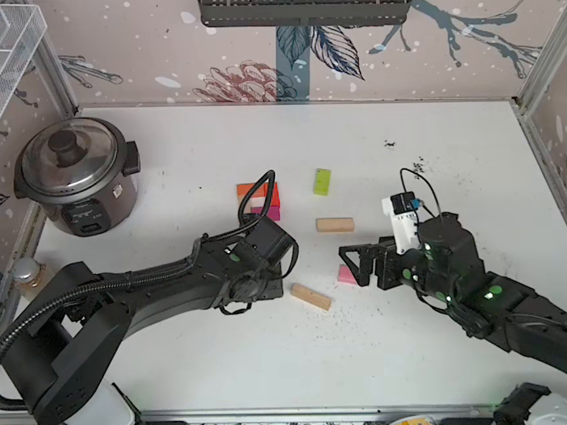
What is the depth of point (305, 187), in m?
1.065
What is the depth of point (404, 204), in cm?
73.8
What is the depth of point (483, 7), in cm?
107.4
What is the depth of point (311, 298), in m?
0.896
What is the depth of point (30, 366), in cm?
44.8
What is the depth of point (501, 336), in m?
0.589
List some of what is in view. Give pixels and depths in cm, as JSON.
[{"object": "glass spice jar", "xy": [25, 269], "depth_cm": 84.0}, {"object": "green block", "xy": [322, 177], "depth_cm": 109.0}]
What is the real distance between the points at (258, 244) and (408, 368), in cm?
37.9
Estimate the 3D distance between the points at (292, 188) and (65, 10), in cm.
64.8
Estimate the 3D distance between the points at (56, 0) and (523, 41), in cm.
108.1
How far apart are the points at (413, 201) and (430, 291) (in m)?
0.132
